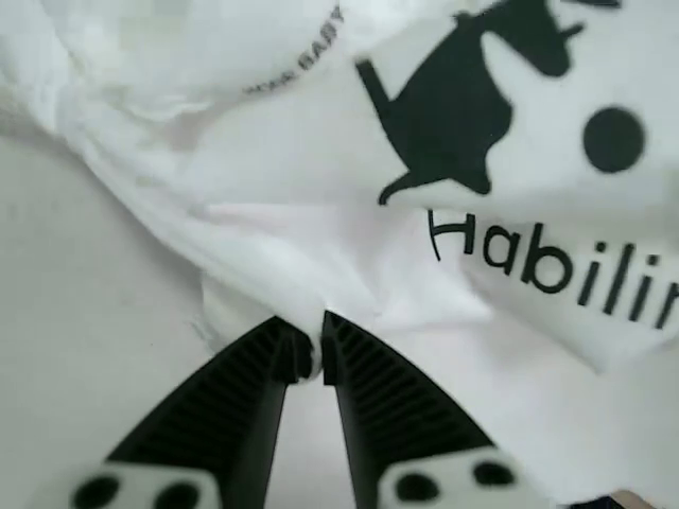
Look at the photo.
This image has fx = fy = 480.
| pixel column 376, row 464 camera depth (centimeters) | 8.7 |
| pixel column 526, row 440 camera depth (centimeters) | 17.9 |
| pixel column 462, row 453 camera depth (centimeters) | 8.7 |
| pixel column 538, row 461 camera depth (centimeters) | 18.2 |
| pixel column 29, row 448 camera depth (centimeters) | 19.5 |
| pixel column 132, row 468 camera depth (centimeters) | 8.1 |
